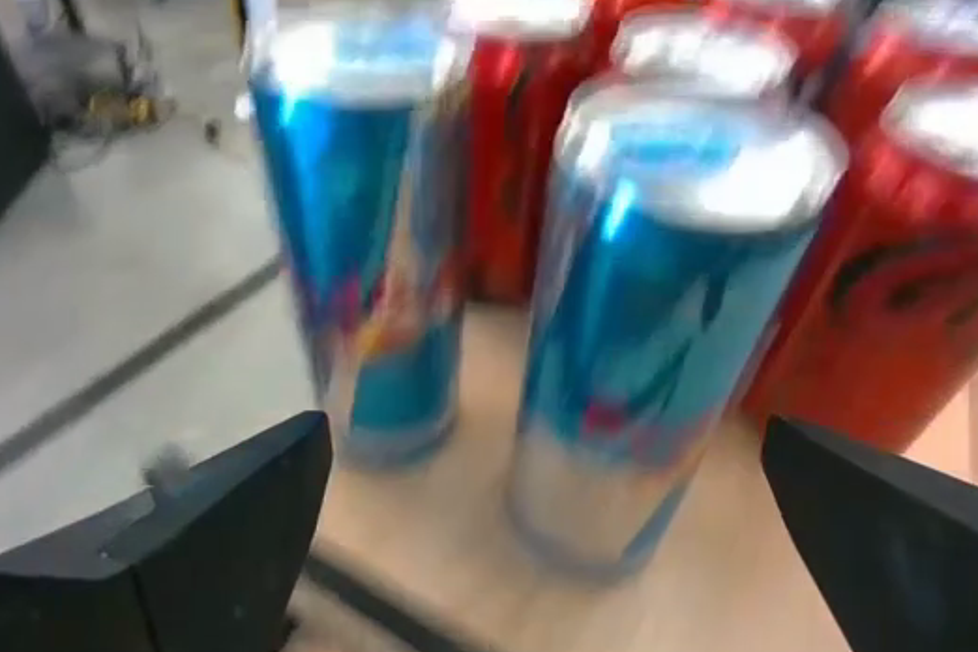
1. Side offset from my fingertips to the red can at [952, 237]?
Best guess: 10.4 cm right.
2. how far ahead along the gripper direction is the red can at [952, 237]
5.3 cm or so.
